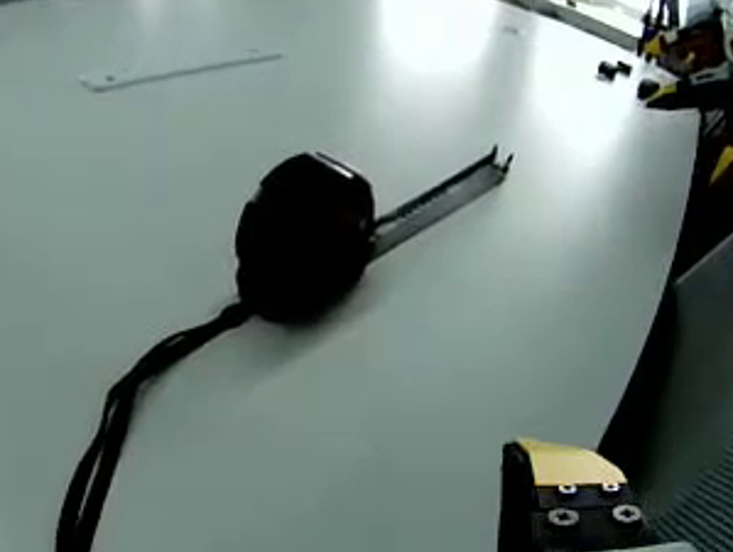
**From the camera, how far is the spot at pixel (64, 371)?
A: 0.234 m B: 0.126 m**
A

**quick check: the spot at pixel (611, 40) or the spot at pixel (37, 96) closer to cam?
A: the spot at pixel (611, 40) B: the spot at pixel (37, 96)**
B

**Pick the nearer of the spot at pixel (113, 67) and the spot at pixel (528, 430).
A: the spot at pixel (113, 67) B: the spot at pixel (528, 430)**
B

**Give me the depth of the spot at pixel (427, 398).
A: 0.287 m B: 0.128 m C: 0.192 m**
A

**If I'm looking through this camera, how far away is the spot at pixel (55, 131)?
A: 0.412 m B: 0.224 m**
A

**The spot at pixel (113, 67) from the spot at pixel (64, 371), distance?
A: 0.268 m B: 0.485 m**
B

